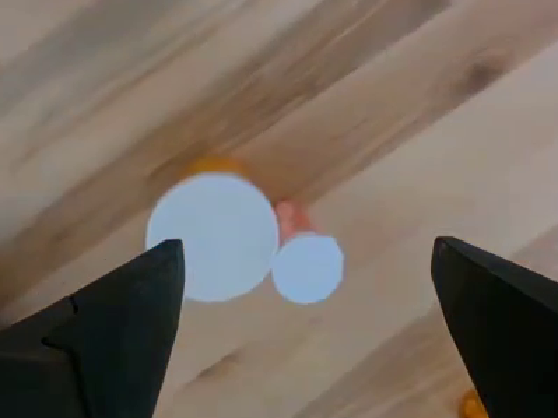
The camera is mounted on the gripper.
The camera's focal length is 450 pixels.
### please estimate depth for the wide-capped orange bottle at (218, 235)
153 millimetres

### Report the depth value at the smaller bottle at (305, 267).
166 millimetres

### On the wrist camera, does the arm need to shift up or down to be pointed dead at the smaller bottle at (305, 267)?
Down

